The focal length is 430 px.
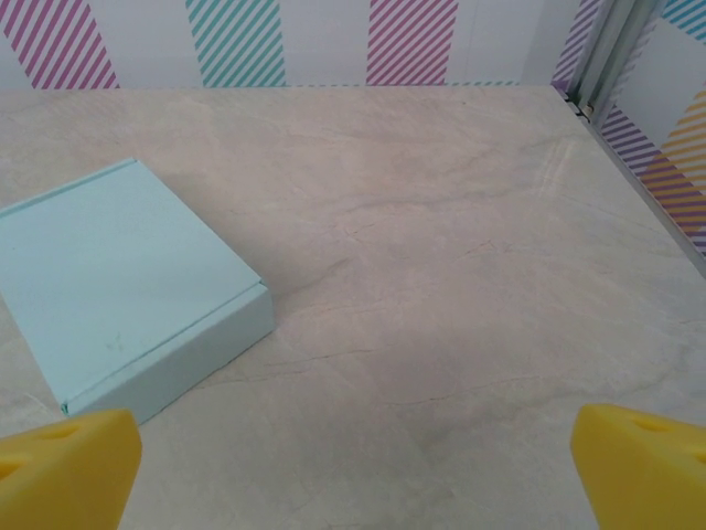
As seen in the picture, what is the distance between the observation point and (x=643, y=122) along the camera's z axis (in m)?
0.433

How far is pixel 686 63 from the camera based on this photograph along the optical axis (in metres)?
0.384

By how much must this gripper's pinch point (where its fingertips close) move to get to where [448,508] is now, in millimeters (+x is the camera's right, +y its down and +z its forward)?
(44, 74, 100)

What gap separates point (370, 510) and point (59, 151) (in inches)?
14.49

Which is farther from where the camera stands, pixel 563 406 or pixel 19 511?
pixel 563 406

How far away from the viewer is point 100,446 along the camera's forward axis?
0.266 feet

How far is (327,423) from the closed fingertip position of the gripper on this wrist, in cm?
13.3

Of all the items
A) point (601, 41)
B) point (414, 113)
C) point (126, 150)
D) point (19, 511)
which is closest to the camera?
point (19, 511)

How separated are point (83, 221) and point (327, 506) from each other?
0.204 metres

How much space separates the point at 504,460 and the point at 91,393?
0.190m

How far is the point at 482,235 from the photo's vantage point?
31.0cm

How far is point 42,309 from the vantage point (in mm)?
208

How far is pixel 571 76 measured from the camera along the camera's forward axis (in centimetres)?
48.7

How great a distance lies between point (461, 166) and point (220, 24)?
0.271 metres

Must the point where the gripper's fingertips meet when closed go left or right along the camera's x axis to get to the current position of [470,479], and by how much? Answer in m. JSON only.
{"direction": "right", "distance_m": 0.056}

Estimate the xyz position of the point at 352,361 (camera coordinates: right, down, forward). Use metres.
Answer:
(0.003, 0.053, 0.241)

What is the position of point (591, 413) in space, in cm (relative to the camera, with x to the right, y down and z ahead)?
(4.9, 3.0, 8.7)

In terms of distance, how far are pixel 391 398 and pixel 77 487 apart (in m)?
0.171

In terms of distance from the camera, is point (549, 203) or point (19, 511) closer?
point (19, 511)

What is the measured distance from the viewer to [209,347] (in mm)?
214

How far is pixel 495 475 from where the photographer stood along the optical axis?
0.203 meters

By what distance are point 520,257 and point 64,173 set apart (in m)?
0.354

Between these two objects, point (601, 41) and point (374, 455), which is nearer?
point (374, 455)

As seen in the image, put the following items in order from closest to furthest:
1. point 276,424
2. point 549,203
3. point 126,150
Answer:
1. point 276,424
2. point 549,203
3. point 126,150

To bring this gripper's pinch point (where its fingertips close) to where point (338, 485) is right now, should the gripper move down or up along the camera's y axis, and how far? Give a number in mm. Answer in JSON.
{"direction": "down", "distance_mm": 65}

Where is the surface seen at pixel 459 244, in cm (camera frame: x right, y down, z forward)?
(7.8, -1.5, 30.3)

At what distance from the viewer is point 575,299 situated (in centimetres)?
27.4
